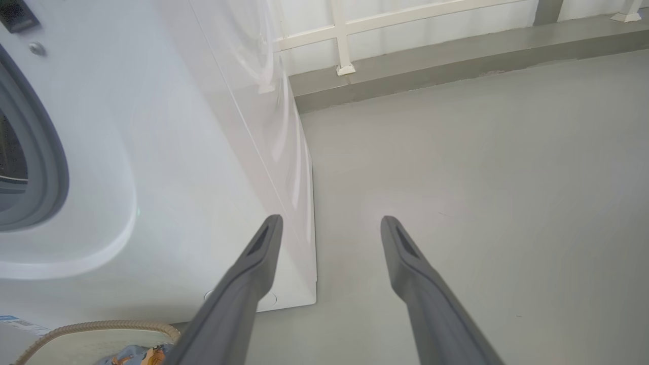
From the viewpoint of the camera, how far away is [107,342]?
34.3cm

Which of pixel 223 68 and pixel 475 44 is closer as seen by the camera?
pixel 223 68

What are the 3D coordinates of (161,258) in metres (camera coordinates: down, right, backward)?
(0.086, -0.184, -0.279)

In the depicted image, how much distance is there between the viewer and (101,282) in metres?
0.308

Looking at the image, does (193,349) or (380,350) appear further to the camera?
(380,350)

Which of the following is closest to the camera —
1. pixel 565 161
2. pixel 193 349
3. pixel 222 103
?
pixel 193 349

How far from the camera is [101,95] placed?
0.498 ft

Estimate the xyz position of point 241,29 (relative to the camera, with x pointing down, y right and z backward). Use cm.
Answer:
(-16.2, -8.6, -25.8)

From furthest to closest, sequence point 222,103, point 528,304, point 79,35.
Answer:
point 528,304
point 222,103
point 79,35

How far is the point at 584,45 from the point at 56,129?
4.337 ft

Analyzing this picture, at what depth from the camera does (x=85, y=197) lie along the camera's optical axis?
23.6cm

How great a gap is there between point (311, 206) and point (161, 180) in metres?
0.352

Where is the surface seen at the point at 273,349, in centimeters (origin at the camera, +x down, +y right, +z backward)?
(26.1, -7.7, -38.3)

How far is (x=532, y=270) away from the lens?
38.4 centimetres

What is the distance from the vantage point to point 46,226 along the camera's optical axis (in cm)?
26.1

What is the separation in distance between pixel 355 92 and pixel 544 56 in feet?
2.203

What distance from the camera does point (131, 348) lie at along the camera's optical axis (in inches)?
13.44

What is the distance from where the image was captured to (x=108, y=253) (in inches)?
11.01

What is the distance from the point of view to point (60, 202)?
0.238 metres

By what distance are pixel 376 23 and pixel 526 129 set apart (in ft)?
1.801

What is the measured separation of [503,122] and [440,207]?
0.373 metres

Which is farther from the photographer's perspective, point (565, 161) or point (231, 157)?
point (565, 161)

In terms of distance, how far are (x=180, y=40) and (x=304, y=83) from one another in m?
0.821
